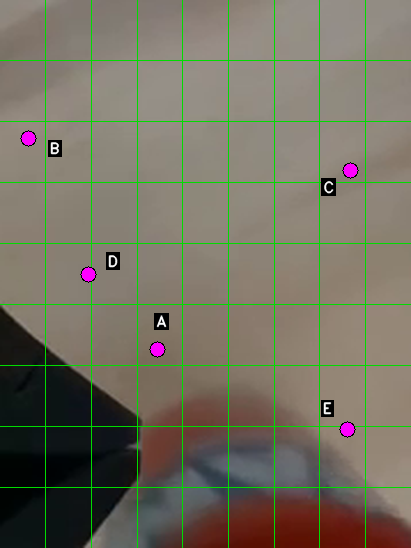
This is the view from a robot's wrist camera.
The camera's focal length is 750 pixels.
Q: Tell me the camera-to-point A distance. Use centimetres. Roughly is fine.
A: roughly 21 centimetres
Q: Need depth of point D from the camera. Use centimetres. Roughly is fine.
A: roughly 21 centimetres
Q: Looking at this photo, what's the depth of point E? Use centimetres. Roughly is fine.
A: roughly 21 centimetres
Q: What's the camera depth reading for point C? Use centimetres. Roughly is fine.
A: roughly 21 centimetres
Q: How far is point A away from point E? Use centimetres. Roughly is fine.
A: roughly 6 centimetres
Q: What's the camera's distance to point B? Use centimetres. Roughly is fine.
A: roughly 35 centimetres
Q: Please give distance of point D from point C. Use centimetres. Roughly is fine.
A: roughly 8 centimetres
